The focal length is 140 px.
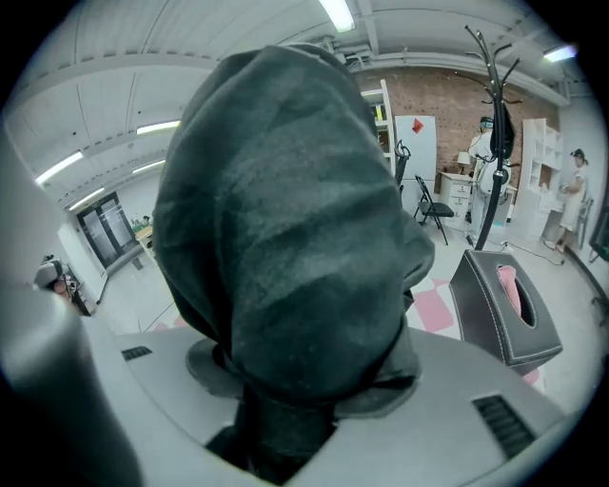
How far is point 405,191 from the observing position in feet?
5.81

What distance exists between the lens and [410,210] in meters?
1.88

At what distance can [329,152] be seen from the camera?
8.9 centimetres

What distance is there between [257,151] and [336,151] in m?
0.06

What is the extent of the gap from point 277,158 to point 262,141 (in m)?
0.02

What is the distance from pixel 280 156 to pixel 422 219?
2.58 meters

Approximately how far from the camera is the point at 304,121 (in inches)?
3.38

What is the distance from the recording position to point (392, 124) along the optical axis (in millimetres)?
1319

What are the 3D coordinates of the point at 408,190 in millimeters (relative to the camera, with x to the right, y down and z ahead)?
(1510, -744, 1744)

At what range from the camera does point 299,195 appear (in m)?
0.09

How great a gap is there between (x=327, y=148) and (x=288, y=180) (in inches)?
1.42

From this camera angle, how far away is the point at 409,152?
1119 millimetres

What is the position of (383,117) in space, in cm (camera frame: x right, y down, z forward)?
(108.0, -170.9, 145.0)

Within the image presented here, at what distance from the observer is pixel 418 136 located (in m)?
1.29

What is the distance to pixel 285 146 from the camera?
86mm

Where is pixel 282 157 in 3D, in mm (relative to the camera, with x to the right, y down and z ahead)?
(-14, -56, 87)

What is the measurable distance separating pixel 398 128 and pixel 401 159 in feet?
2.37
